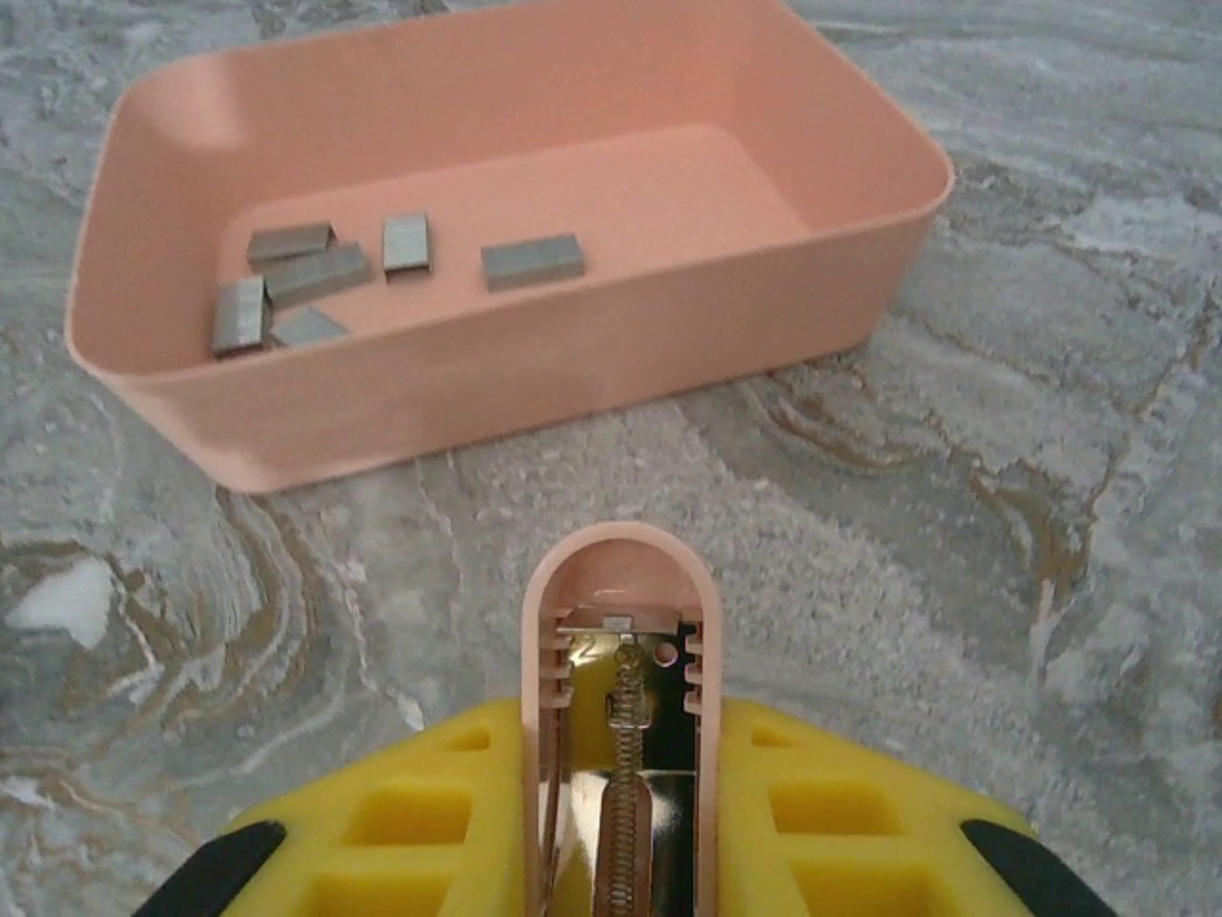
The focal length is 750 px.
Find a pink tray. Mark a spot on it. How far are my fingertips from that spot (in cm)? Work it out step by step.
Where the fingertips would meet: at (622, 741), depth ≈ 9.3 cm
Pink tray: at (745, 190), depth ≈ 22.8 cm
Ahead = object depth − fingertip depth = 22.8 − 9.3 = 13.5 cm
Right of the fingertips ≈ 3.9 cm
Down from the fingertips ≈ -11.8 cm
Total distance = √(ahead² + right² + down²) = √(13.5² + 3.9² + (-11.8)²) = 18.3 cm
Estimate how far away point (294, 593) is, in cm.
15.0
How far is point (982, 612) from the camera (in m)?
0.143
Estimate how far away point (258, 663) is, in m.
0.140
